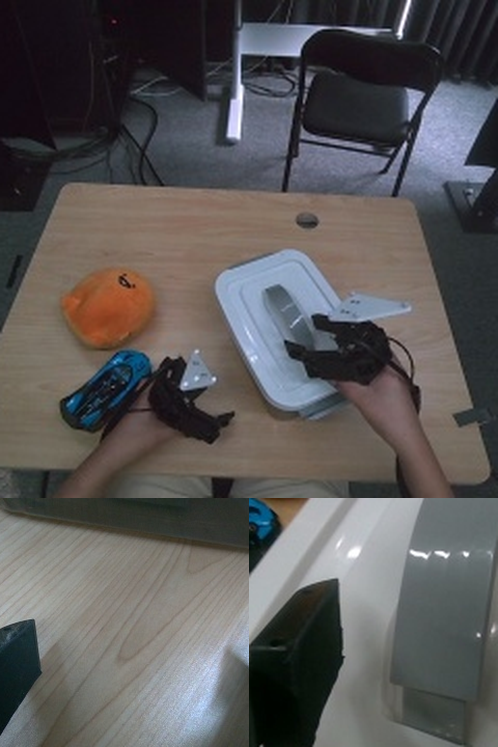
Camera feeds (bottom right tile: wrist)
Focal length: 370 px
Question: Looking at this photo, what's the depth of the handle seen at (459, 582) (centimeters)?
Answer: 10.1

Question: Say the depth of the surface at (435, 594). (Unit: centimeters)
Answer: 10.3

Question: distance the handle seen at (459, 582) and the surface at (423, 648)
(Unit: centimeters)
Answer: 2.1

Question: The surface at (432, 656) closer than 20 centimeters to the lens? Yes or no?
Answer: Yes.

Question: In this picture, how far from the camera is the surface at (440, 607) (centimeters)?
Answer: 10.2

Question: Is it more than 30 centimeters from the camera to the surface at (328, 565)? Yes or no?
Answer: No.

